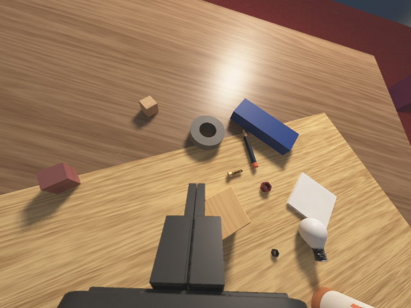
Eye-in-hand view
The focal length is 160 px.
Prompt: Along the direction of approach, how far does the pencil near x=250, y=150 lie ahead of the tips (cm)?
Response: About 15.6 centimeters, forward only.

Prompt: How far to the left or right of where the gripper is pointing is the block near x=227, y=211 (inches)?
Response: Best guess: 1.4 inches right.

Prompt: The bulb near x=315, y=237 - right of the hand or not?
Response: Yes

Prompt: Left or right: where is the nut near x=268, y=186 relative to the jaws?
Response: For the nut near x=268, y=186, it's right.

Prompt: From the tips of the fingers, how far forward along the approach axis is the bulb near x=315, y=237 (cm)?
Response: Around 2.9 centimeters forward.

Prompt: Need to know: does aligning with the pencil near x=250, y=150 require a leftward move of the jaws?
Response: No

